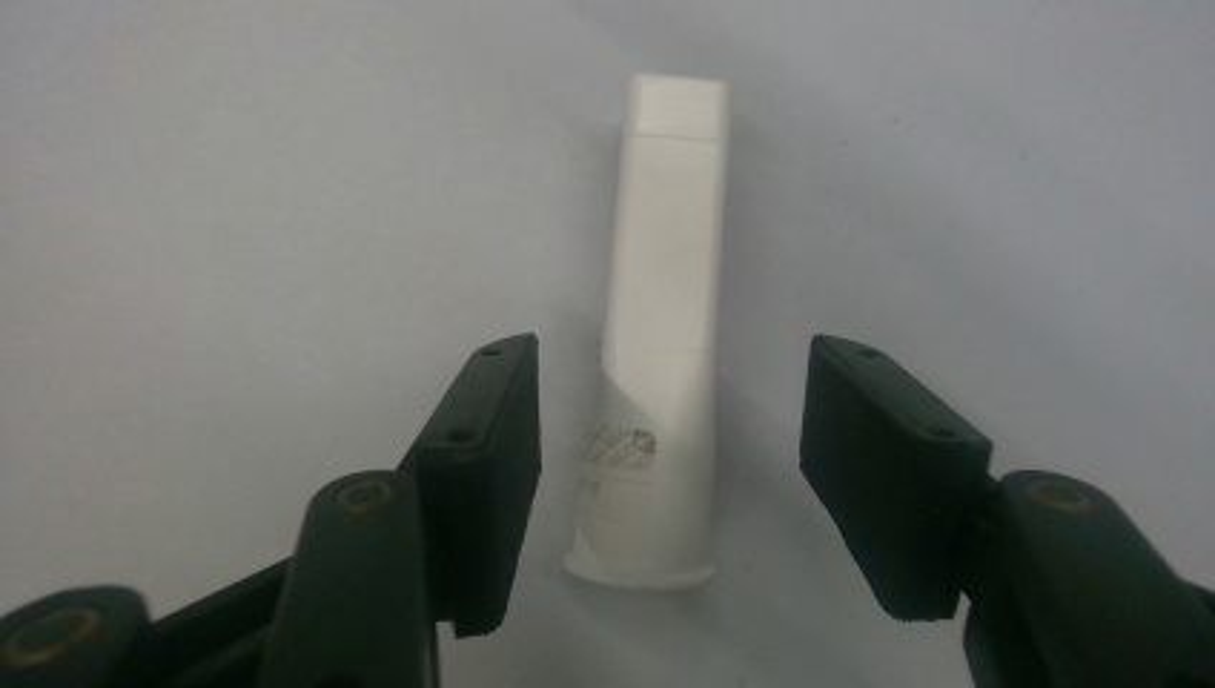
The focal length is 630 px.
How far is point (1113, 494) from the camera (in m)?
0.126
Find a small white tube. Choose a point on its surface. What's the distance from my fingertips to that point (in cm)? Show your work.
Where the fingertips would meet: at (657, 380), depth ≈ 11.2 cm
Small white tube: at (640, 551), depth ≈ 10.0 cm
Ahead = object depth − fingertip depth = 10.0 − 11.2 = -1.2 cm
Right of the fingertips ≈ -0.4 cm
Down from the fingertips ≈ 2.7 cm
Distance = √(ahead² + right² + down²) = √((-1.2)² + (-0.4)² + 2.7²) = 3.0 cm
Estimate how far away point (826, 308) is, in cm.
12.8
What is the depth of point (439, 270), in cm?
12.9
